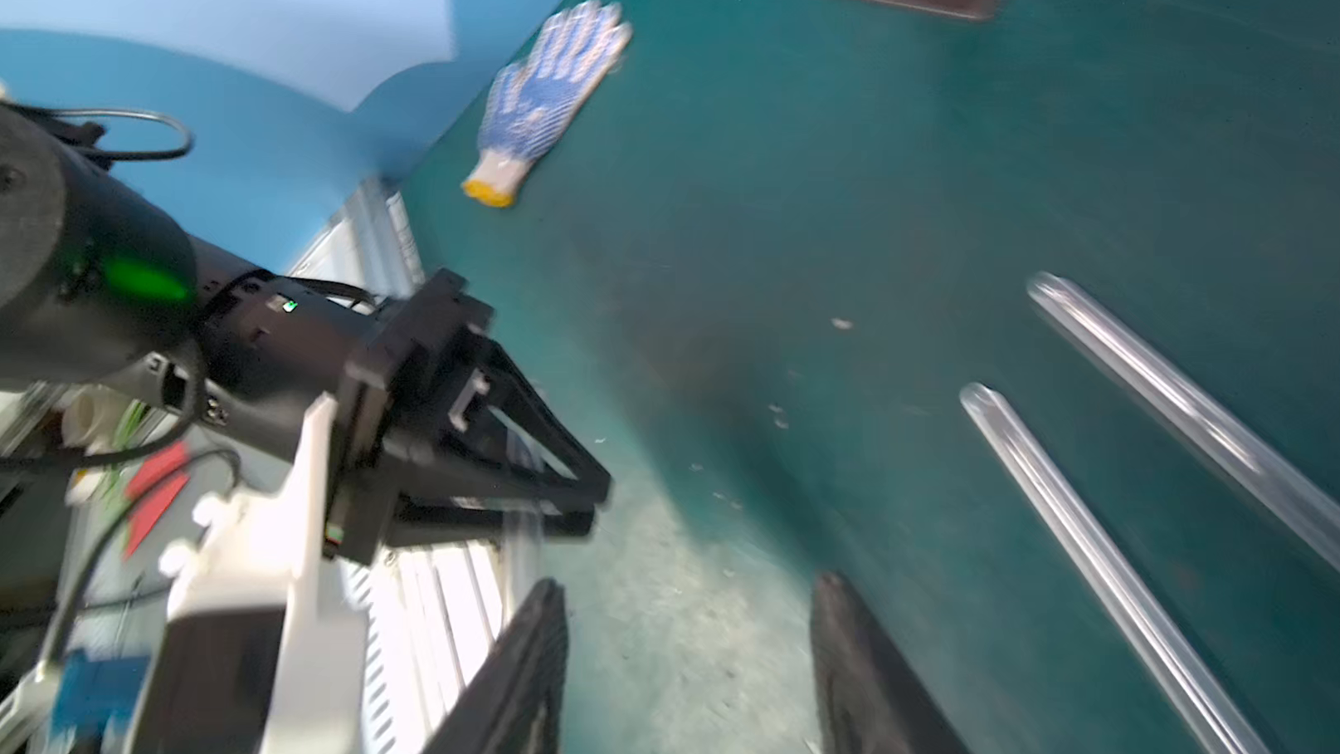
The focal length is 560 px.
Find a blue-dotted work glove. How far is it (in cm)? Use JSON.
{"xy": [539, 92], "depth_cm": 56.7}
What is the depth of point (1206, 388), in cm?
23.3
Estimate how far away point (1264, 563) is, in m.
0.205
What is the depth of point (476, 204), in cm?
55.6
